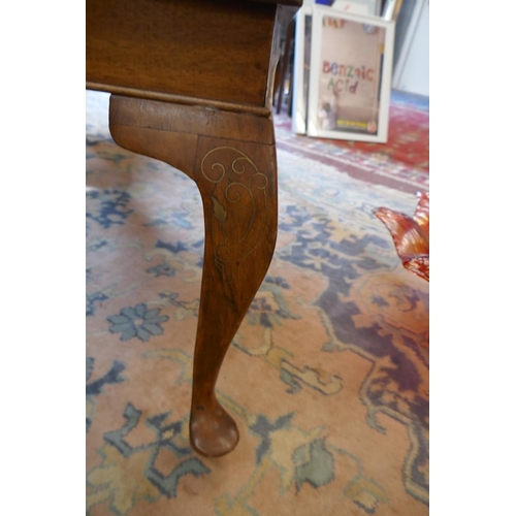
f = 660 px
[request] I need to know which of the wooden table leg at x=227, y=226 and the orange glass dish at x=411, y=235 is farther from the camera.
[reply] the orange glass dish
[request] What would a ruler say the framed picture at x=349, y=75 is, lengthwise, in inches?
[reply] 16.9 in
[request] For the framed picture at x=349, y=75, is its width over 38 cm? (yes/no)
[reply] no
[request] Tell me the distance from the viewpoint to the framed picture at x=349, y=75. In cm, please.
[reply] 230.7 cm
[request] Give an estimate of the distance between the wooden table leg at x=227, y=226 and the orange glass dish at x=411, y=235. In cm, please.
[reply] 50.8 cm
